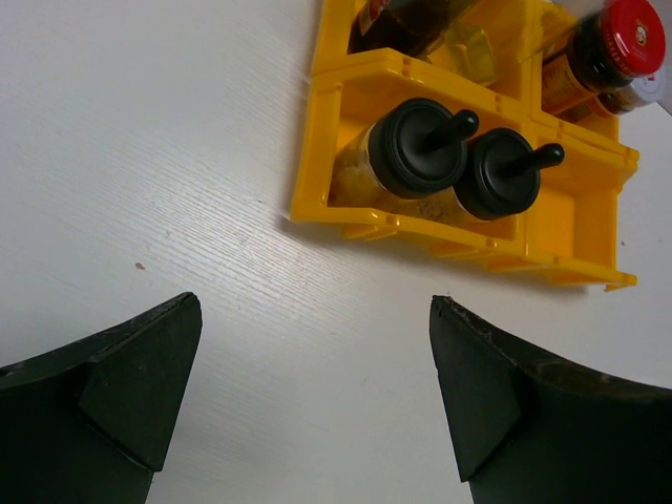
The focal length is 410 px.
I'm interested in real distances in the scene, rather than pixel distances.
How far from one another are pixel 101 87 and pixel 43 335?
17.7cm

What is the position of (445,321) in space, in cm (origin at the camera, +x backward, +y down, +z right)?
(-12.9, 2.1, 3.7)

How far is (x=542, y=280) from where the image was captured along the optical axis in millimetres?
435

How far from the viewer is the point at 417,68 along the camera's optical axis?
0.303 m

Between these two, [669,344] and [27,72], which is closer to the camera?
[27,72]

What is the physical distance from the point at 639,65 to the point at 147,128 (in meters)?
0.374

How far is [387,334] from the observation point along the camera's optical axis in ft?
1.183

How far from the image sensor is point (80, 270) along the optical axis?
278 mm

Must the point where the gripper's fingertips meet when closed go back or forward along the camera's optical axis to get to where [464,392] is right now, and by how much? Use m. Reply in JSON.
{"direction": "back", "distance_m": 0.039}

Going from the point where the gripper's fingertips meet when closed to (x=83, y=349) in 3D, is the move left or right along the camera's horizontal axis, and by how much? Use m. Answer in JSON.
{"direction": "left", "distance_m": 0.049}

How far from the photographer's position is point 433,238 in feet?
1.050

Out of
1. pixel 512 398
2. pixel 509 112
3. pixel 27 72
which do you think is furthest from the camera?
pixel 509 112

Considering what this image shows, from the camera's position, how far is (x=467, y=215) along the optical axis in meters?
0.299

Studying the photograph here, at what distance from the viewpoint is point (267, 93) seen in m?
0.341

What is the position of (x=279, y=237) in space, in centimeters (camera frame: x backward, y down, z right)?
(-33.3, -1.5, -3.9)

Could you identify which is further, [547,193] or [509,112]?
[547,193]

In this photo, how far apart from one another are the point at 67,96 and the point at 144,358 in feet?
0.869

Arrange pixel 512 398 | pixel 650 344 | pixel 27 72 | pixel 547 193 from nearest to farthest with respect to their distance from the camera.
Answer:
pixel 512 398 → pixel 27 72 → pixel 547 193 → pixel 650 344

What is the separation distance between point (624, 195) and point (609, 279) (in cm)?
20.1

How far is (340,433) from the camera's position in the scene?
0.335 meters

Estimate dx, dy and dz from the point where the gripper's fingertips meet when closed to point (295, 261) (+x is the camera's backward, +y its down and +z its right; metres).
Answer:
(-0.186, -0.012, -0.021)

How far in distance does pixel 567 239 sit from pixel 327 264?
288mm

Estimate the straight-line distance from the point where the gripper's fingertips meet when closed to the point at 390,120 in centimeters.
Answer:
14.9

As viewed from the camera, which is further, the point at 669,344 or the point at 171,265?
the point at 669,344

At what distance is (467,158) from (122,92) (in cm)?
25.2

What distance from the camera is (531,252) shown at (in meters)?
0.328

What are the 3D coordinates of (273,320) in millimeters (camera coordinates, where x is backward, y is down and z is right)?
(-324, 51, -43)
